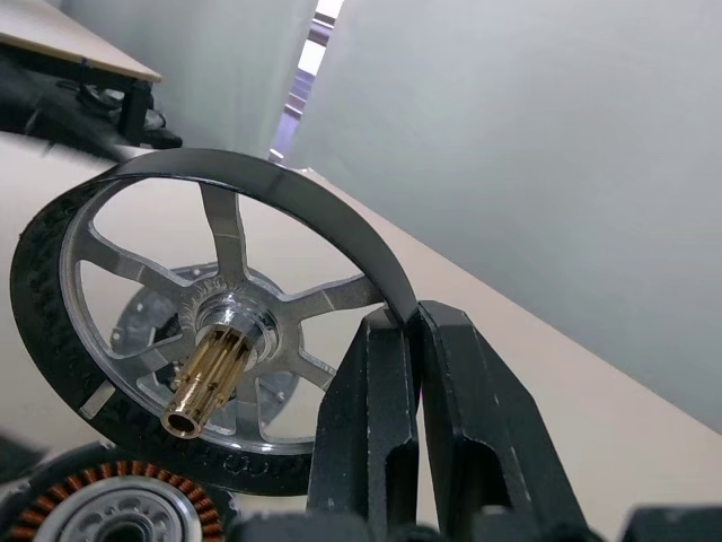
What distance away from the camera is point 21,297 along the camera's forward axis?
0.361 feet

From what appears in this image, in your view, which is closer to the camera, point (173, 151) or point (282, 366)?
point (173, 151)

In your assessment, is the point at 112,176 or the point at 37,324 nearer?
the point at 112,176

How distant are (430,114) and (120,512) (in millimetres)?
876

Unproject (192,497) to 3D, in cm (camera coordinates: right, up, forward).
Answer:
(-7.2, -9.9, 19.0)

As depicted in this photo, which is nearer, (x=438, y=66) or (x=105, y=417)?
(x=105, y=417)

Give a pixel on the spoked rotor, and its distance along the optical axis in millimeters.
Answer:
(231, 251), 100 millimeters

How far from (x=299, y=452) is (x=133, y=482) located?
0.332 feet

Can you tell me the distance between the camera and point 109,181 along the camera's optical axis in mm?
86

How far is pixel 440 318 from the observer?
8.4cm

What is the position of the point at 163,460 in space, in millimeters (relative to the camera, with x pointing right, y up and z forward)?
(-59, -58, 133)

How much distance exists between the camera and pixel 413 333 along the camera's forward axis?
0.284 ft

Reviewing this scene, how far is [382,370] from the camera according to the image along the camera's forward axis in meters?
0.072

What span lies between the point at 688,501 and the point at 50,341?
461mm

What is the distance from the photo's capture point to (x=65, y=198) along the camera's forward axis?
95 millimetres

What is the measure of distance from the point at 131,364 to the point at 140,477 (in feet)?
0.307

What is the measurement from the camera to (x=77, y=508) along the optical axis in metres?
0.170

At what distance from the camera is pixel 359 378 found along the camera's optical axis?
0.072m
